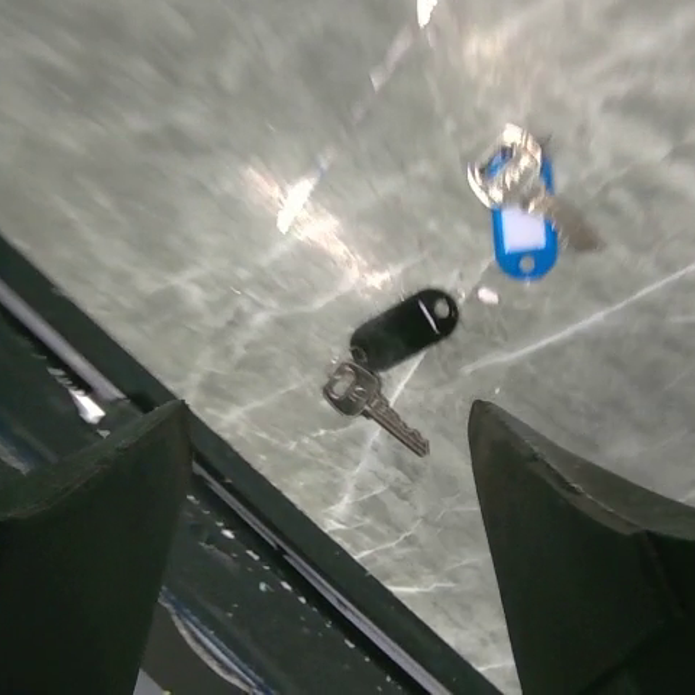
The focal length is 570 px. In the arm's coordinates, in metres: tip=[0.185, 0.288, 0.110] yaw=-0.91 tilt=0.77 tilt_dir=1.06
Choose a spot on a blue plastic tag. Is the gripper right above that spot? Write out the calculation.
Blue plastic tag: at (526, 239)
Where the gripper would land: (416, 352)
Gap right in the picture ~ 0.041 m
Gap up in the picture ~ 0.046 m
Picture right, in the arm's axes = (cos(yaw), sin(yaw)) = (cos(-0.91), sin(-0.91)) = (0.614, -0.790)
Picture up, in the arm's axes = (-sin(yaw), cos(yaw)) = (0.790, 0.614)
Move = gap right * picture right + gap up * picture up = 0.041 * (0.614, -0.790) + 0.046 * (0.790, 0.614) = (0.062, -0.004) m
Goal = tip + move = (0.185, 0.288) + (0.062, -0.004) = (0.247, 0.284) m
Distance to move = sqrt(0.062**2 + (-0.004)**2) = 0.062 m
Lined up (within 0.02 m)? 0.062 >= 0.02, so no
